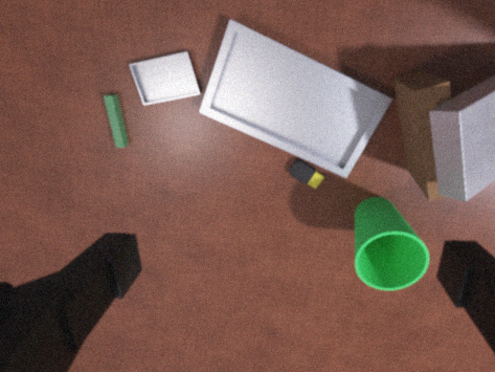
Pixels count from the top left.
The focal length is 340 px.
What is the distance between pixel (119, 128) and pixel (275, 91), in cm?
Around 20 cm
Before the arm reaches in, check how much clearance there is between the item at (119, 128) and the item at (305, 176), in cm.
Around 21 cm
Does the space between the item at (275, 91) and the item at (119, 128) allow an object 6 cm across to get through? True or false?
True
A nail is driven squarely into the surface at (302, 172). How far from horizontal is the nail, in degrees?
Around 89 degrees
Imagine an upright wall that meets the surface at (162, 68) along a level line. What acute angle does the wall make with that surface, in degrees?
Around 90 degrees
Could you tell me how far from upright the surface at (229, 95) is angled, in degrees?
Around 90 degrees
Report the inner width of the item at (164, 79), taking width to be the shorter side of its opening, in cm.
Around 4 cm
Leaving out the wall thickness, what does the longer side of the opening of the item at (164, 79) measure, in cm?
Around 7 cm
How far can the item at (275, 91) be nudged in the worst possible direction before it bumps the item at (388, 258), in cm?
Around 5 cm
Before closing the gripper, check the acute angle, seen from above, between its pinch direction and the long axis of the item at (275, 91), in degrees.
Around 23 degrees
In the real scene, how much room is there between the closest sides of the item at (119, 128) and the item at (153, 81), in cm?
Around 3 cm
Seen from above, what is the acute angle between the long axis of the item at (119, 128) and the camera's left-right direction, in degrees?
Around 86 degrees
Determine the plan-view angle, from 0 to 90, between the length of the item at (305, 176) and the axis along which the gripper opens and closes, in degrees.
Around 31 degrees
